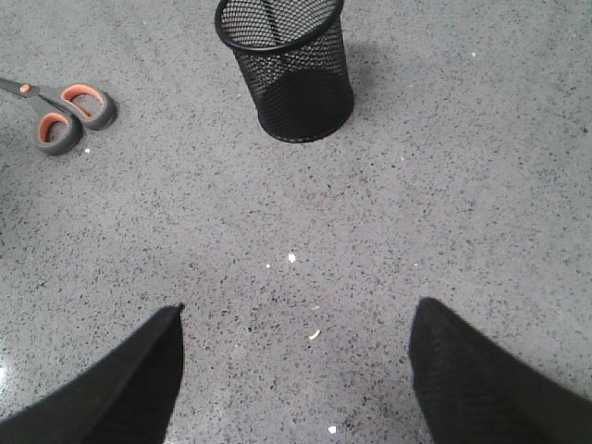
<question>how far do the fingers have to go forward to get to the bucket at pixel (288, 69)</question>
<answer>In the gripper's forward direction, the gap from the tips to the bucket at pixel (288, 69) measures 215mm.</answer>
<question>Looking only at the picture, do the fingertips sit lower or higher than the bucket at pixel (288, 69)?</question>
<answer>The fingertips are lower in the picture.</answer>
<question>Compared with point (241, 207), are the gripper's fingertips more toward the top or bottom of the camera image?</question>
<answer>The gripper's fingertips are closer to the bottom edge than point (241, 207).</answer>
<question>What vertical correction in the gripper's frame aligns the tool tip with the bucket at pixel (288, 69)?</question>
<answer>The gripper's vertical error to the bucket at pixel (288, 69), expressed in its own frame, is 54mm up.</answer>
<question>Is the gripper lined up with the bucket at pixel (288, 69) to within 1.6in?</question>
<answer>No</answer>
